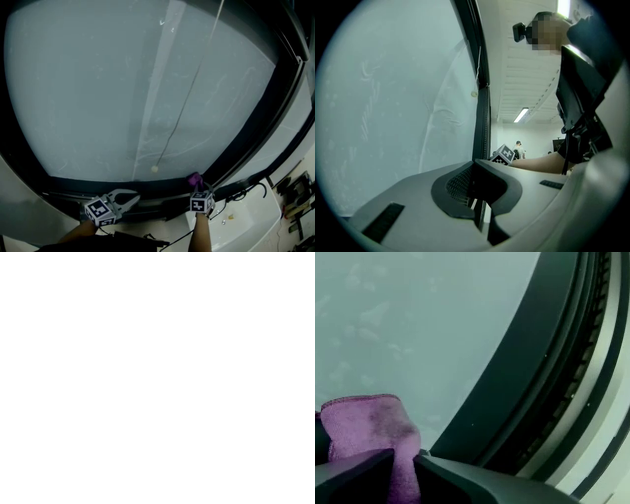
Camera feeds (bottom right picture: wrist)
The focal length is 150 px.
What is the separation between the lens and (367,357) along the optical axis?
0.103 metres

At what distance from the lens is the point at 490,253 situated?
0.133 m

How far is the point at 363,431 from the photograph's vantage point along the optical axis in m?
0.091

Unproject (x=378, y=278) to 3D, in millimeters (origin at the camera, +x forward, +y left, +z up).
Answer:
(90, 66, 81)

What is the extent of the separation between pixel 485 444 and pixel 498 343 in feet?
0.329

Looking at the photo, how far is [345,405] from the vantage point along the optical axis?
9.0 centimetres

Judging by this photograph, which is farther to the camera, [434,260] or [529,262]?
[529,262]

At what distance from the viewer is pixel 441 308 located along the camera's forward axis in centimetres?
12.5

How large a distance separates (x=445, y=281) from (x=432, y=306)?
0.084 feet

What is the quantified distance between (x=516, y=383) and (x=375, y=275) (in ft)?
0.466

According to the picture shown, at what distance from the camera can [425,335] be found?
12.5cm

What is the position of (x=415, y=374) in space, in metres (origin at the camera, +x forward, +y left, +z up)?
(0.130, 0.051, 0.003)

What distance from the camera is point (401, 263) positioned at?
96 millimetres

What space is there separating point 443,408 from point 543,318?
0.414ft

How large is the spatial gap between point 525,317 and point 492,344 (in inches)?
1.63

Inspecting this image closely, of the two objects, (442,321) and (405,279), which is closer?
(405,279)

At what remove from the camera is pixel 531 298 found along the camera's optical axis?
0.491 ft

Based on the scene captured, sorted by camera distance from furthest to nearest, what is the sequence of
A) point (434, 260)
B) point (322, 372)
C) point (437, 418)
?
point (437, 418), point (434, 260), point (322, 372)

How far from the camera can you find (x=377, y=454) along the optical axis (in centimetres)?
7.8

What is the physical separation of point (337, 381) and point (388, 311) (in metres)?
0.076

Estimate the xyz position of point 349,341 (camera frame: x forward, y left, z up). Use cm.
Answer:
(9.1, 9.5, 3.1)

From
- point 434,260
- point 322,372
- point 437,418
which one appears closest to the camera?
point 322,372
